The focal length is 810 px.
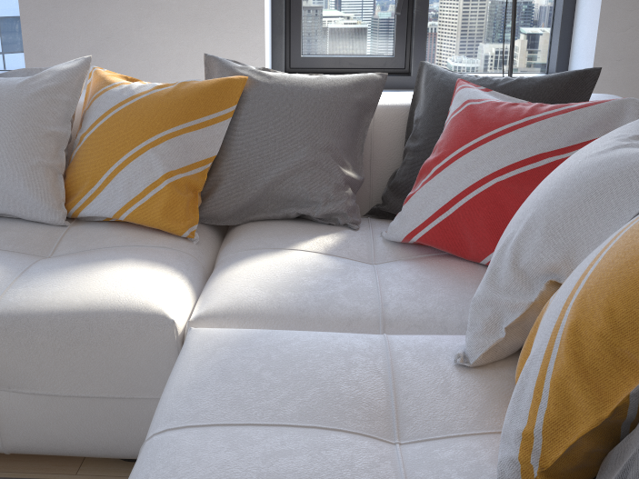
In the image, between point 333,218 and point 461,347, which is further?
point 333,218

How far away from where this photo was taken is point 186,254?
6.68 feet

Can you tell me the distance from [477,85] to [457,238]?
1.56ft

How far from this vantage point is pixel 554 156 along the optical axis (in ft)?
6.11

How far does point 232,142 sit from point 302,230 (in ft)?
1.07

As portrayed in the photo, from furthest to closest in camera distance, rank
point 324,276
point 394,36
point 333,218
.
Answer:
point 394,36 → point 333,218 → point 324,276

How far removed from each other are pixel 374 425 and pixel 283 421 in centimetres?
15

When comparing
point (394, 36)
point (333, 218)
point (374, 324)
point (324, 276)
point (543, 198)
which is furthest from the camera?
point (394, 36)

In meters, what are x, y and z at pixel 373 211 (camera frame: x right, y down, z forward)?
(0.15, -0.08, 2.35)

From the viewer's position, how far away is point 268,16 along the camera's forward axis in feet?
11.2

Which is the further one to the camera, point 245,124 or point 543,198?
point 245,124

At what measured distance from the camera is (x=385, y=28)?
3.70 meters

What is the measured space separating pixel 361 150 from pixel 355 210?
0.63 feet

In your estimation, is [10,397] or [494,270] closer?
[494,270]

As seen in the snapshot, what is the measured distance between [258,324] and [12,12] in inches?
106

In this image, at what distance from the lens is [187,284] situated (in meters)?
1.87

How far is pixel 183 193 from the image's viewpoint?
84.8 inches

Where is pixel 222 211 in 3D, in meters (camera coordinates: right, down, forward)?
(-0.27, -0.08, 2.24)

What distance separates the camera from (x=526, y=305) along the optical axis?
1364mm

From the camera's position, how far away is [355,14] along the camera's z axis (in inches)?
145

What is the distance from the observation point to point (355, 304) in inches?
67.7

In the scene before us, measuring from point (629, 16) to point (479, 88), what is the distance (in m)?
1.39

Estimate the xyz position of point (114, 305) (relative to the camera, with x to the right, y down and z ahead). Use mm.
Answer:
(-437, 142, 1699)
